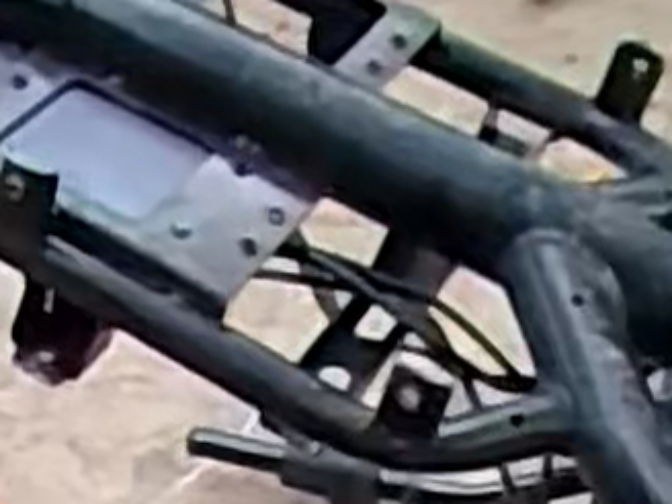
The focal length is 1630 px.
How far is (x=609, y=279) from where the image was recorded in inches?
21.45

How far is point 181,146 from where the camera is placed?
0.556m

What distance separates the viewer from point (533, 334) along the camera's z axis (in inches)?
21.68

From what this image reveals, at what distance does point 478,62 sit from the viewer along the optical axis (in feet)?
2.078

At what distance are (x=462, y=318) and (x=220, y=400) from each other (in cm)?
58.3

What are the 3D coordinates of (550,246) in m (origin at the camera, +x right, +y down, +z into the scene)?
(0.069, -0.002, 0.536)

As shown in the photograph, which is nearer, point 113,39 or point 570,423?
point 570,423

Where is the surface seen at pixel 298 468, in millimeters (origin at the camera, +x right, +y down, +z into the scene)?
(-26, 144, 1090)

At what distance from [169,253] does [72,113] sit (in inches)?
2.71

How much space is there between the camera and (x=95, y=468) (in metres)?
1.132

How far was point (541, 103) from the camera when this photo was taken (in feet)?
2.077

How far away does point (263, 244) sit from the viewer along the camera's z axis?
53.5cm

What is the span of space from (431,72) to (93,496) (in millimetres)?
576

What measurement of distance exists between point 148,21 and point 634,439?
0.721 feet

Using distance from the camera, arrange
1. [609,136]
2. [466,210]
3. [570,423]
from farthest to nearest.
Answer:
[609,136]
[466,210]
[570,423]

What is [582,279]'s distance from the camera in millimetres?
543

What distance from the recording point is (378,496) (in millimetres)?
1089

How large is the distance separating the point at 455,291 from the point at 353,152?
0.207 feet

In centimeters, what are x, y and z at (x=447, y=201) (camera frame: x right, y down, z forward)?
(3.8, -1.7, 55.5)

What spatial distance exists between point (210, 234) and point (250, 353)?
0.161 feet

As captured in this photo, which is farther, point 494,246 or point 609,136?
point 609,136

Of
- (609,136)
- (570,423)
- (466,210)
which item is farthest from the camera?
(609,136)
